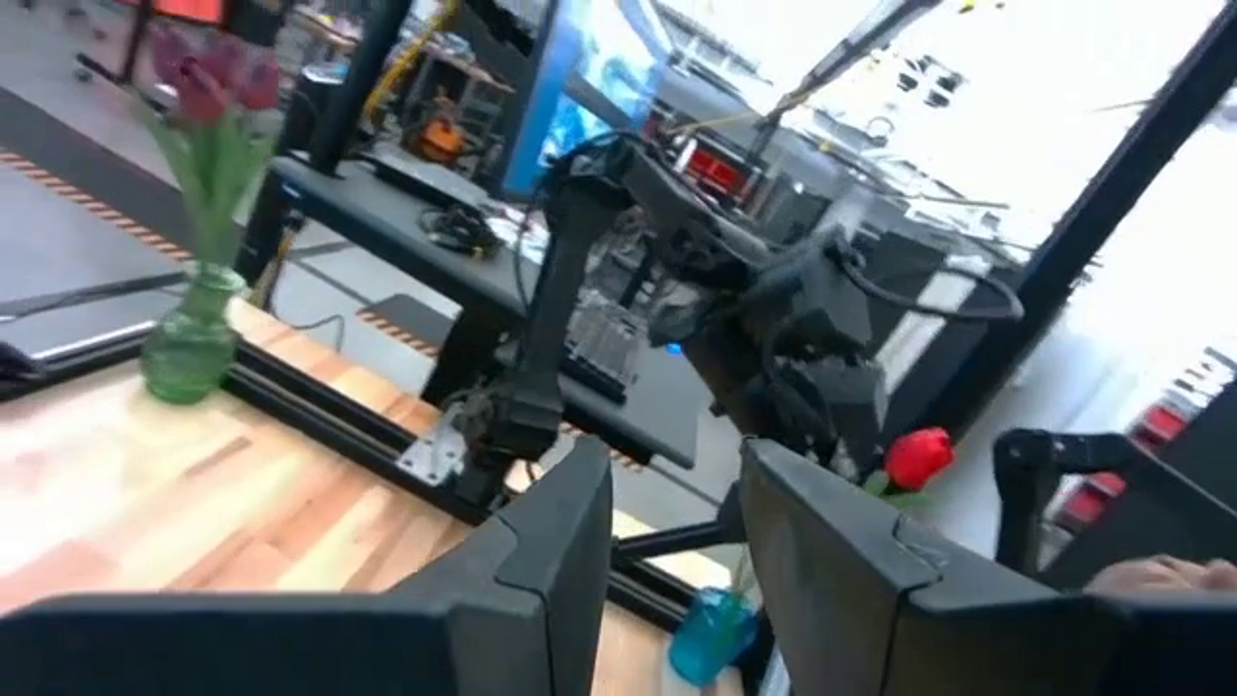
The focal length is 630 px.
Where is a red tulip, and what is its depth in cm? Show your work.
Position in the image: (917, 457)
Edges: (890, 482), (944, 432)
Span in the image = √((944 - 890)² + (482 - 432)²) = 74 px
Actual span ≈ 4.9 cm
Distance = focal length · actual span / span in the image = 630 · 4.9 / 74 = 41.7 cm
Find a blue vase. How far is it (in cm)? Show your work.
Position in the image: (716, 635)
Edges: (685, 623), (739, 653)
Span in the image = √((739 - 685)² + (653 - 623)²) = 62 px
Actual span ≈ 6.2 cm
Distance = focal length · actual span / span in the image = 630 · 6.2 / 62 = 63.0 cm
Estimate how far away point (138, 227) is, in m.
2.553
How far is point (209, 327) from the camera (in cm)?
59.8
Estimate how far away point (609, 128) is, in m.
1.246
